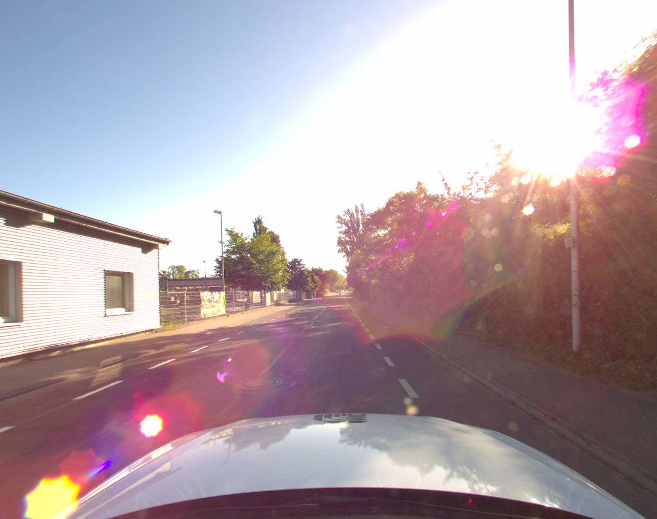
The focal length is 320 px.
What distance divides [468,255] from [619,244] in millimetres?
4537

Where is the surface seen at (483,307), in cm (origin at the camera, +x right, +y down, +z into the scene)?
(466, 142, 949)

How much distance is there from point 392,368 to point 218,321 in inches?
549

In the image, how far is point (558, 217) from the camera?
703cm

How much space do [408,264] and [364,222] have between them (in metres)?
5.82

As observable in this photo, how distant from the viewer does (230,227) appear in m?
29.4

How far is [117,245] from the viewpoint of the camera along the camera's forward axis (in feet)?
37.0

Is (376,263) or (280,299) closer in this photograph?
(376,263)

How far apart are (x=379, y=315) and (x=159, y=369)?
14322 mm

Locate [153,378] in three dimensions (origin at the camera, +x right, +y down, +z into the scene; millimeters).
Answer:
(-3170, 2148, 5799)

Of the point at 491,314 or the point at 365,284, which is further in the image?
the point at 365,284

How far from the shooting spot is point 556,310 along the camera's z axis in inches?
251

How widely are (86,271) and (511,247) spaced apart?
12.1 m

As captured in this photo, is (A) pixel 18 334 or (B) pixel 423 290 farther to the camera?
(B) pixel 423 290

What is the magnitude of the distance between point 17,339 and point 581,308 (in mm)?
12043

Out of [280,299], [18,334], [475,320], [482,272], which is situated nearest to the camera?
[18,334]

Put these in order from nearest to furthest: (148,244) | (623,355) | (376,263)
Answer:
(623,355) < (148,244) < (376,263)

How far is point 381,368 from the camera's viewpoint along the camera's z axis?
19.8 ft

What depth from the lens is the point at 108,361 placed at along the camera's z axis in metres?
7.85

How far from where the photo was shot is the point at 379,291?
113 ft

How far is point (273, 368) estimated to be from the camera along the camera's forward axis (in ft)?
20.3

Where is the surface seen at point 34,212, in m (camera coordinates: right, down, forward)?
(-7.01, -1.08, 8.07)

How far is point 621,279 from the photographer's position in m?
5.05
